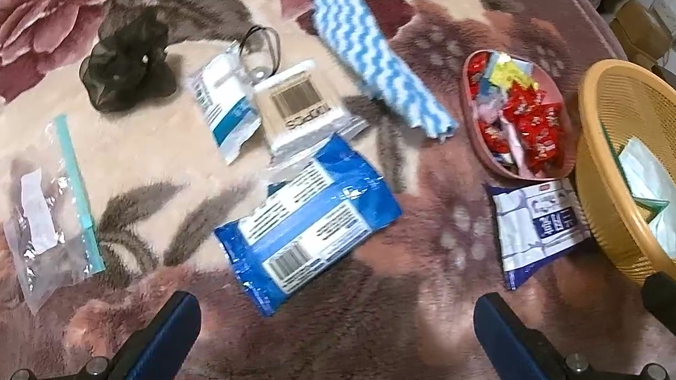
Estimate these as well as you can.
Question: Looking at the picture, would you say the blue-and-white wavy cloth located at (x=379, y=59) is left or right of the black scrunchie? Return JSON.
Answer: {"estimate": "right"}

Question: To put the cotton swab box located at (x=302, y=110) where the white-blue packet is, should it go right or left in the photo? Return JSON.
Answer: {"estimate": "right"}

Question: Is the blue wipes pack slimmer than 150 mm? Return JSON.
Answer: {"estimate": true}

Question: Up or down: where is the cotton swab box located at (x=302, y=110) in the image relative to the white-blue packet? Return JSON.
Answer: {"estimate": "up"}

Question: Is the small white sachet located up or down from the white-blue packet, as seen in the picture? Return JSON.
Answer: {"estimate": "up"}

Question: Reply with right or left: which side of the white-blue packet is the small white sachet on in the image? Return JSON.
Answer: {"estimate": "left"}

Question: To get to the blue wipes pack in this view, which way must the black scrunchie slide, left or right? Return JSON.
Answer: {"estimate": "right"}

